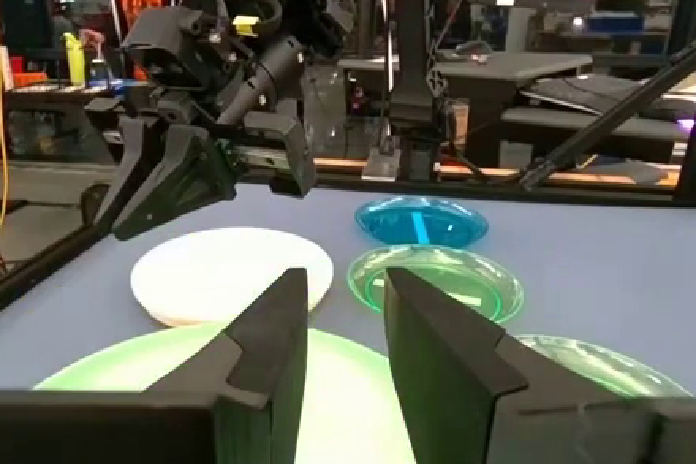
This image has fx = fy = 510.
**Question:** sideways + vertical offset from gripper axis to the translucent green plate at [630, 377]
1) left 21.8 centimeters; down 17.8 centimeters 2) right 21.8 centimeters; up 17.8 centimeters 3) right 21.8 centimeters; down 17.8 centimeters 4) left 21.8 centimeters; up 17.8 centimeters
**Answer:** 3)

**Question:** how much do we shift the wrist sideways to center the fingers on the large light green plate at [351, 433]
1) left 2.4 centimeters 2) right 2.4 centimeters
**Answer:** 2)

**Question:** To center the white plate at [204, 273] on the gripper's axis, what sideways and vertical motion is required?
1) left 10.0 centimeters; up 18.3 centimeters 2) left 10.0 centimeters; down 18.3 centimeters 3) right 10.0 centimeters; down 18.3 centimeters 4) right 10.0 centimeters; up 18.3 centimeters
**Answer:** 2)

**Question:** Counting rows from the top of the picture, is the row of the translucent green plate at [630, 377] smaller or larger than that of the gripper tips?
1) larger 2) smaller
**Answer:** 1)

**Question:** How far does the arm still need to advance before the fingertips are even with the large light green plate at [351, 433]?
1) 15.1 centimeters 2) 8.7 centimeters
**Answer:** 1)

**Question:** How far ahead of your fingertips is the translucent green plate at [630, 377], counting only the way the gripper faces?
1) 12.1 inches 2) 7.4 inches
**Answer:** 2)

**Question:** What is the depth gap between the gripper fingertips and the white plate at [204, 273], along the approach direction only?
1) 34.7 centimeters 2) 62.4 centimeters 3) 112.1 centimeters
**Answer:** 1)

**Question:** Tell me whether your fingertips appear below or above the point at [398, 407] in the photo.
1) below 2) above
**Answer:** 2)

